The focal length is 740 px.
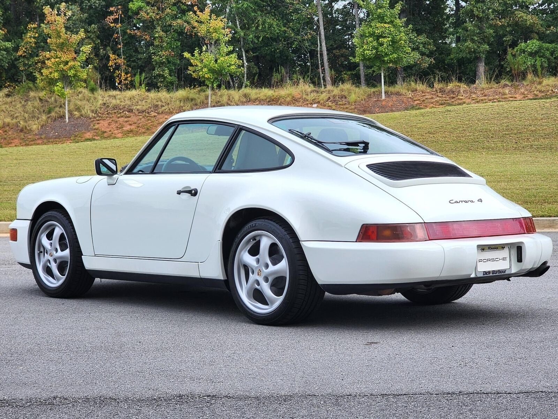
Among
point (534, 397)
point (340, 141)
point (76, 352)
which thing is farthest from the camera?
point (340, 141)

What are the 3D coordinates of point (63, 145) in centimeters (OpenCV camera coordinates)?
(-1028, -305, 3509)

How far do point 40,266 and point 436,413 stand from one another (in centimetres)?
444

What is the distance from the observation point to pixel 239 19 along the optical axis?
60.6m

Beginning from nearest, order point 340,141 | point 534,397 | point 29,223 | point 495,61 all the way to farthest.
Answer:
1. point 534,397
2. point 340,141
3. point 29,223
4. point 495,61

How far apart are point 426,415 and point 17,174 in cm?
2241

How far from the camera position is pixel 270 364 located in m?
4.14

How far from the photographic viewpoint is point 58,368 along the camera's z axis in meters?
4.14

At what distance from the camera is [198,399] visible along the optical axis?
3.52 metres

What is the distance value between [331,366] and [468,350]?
2.96 ft

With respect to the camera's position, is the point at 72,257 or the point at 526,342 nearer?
the point at 526,342

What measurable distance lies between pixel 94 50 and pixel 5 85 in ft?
26.1

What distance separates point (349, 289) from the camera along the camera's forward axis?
15.5 feet

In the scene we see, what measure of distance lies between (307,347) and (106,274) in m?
2.30

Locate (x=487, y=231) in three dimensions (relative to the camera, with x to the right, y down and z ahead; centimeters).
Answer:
(138, 15, 488)

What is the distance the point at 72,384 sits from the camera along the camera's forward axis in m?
3.80

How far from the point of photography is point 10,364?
424 cm

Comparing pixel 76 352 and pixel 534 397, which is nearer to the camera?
pixel 534 397

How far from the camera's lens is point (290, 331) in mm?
4980

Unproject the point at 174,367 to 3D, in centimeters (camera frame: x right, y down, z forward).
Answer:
(-59, 88, 412)

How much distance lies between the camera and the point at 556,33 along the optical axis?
52562 millimetres

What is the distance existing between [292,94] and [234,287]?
3823cm
